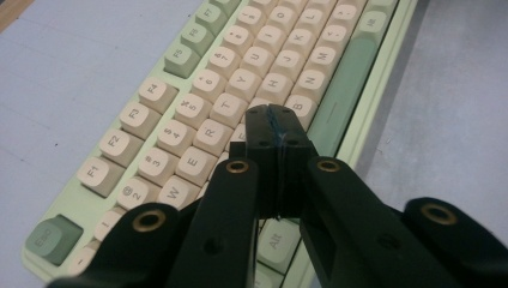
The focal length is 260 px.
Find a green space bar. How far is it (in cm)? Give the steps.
Position in the image: (327, 130)
Opposite edges: (329, 89), (356, 101)
Apparent size = sqrt((356 - 329)^2 + (101 - 89)^2) = 30 px
True size ≈ 1.6 cm
Distance = focal length * true size / apparent size = 260 * 1.6 / 30 = 13.9 cm
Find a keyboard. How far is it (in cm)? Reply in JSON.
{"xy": [301, 54], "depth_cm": 15.9}
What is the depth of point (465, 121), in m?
0.153
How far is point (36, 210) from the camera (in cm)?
17.9
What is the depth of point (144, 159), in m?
0.139
